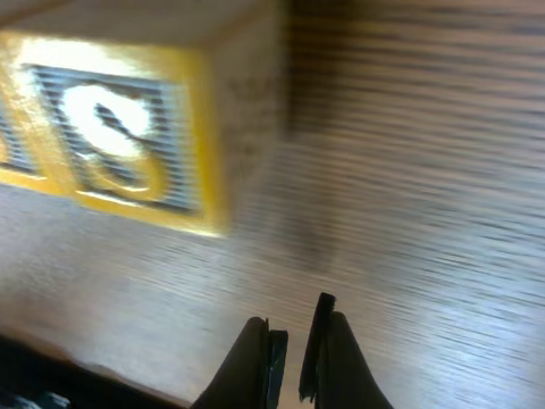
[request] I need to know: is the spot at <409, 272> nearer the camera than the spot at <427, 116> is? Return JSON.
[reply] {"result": false}
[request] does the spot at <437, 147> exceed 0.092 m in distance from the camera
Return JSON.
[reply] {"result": false}
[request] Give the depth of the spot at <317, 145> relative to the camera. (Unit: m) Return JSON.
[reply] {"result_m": 0.080}
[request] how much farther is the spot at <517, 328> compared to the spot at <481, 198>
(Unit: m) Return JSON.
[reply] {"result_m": 0.021}
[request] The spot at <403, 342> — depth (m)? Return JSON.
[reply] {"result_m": 0.117}
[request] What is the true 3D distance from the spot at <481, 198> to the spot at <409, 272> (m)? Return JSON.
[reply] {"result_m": 0.029}
